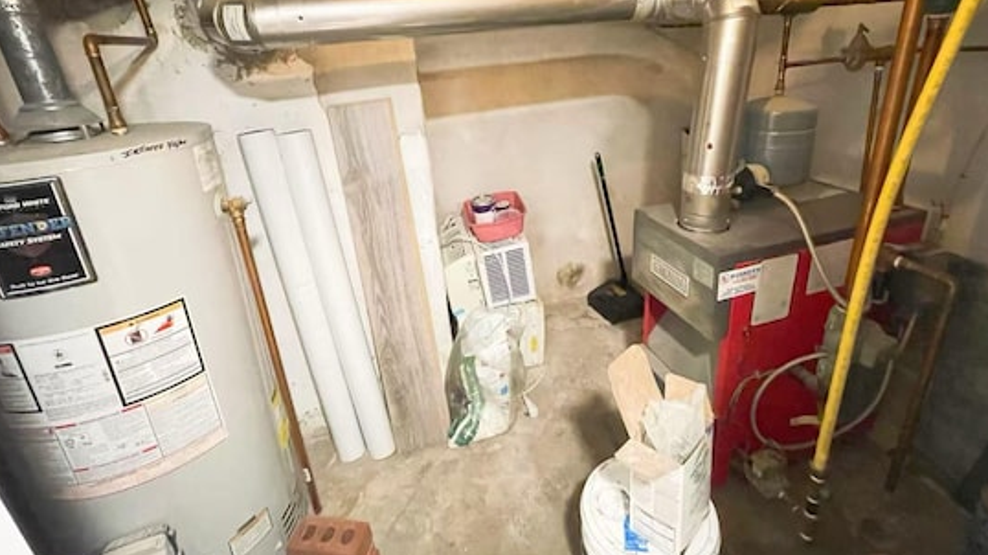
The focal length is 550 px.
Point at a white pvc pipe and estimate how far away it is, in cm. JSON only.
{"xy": [302, 289], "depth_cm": 160.0}
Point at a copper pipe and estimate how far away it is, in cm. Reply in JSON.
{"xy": [906, 61], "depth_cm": 113.8}
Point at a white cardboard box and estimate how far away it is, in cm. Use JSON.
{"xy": [654, 471], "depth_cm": 101.8}
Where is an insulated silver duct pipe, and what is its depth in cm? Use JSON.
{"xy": [524, 4], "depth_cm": 133.4}
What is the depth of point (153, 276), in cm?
109.5
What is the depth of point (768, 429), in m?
1.584
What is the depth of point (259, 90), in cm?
149.6
